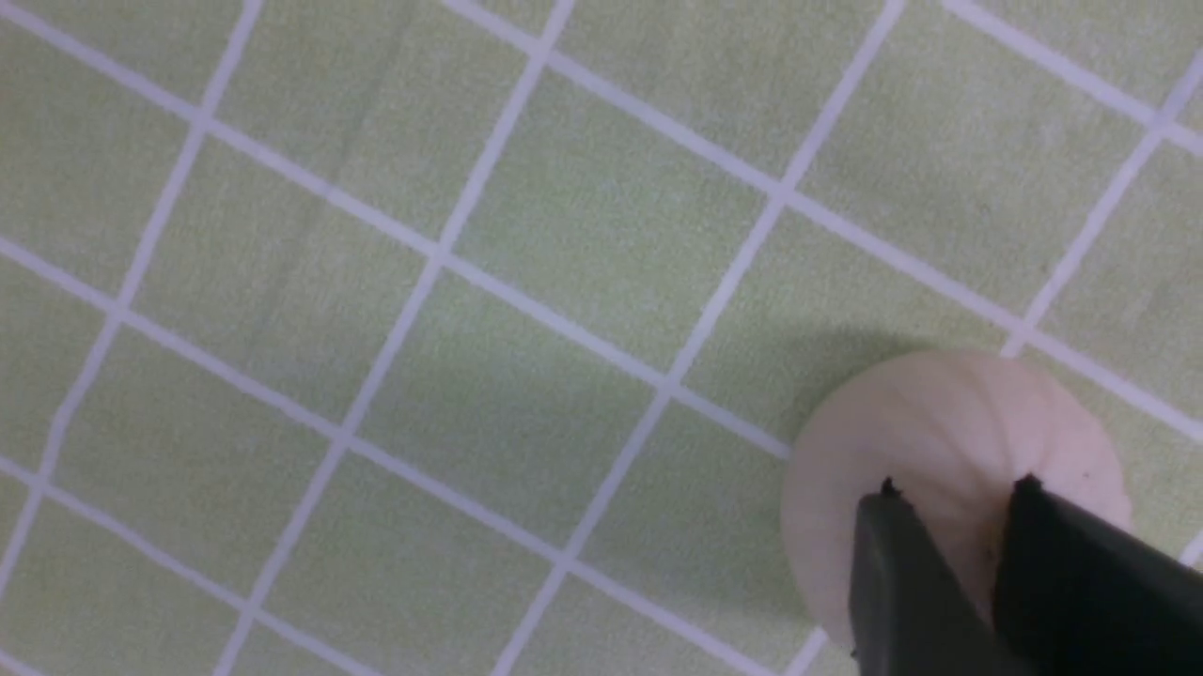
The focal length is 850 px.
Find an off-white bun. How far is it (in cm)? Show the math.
Pixel: (950, 421)
Edge pixels: (861, 374), (994, 578)
Size in the image = sqrt((994 - 861)**2 + (578 - 374)**2) = 244 px
True size ~ 3.6 cm
Depth = focal length * true size / size in the image = 850 * 3.6 / 244 = 12.5 cm
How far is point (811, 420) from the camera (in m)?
0.143
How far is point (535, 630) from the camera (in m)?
0.164
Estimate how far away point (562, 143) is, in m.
0.150
